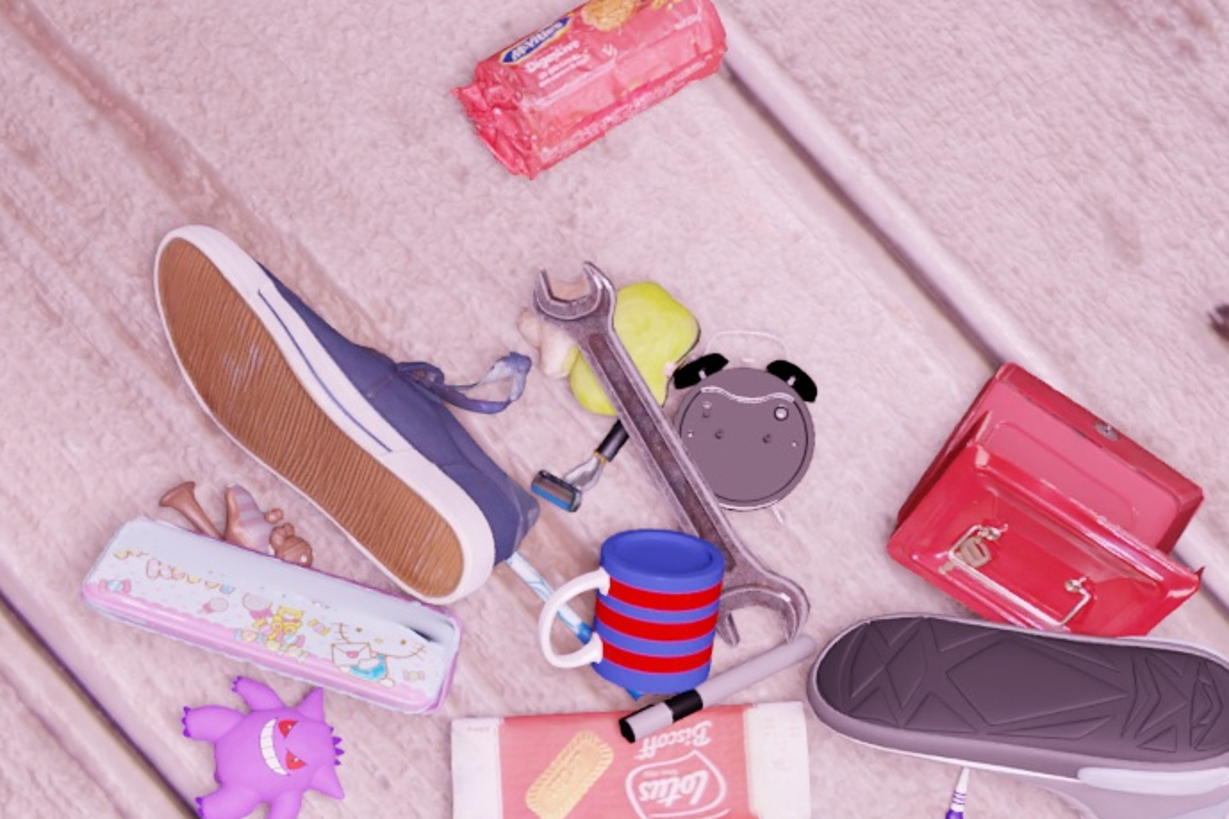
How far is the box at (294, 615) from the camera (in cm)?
97.1
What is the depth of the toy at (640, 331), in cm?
102.7
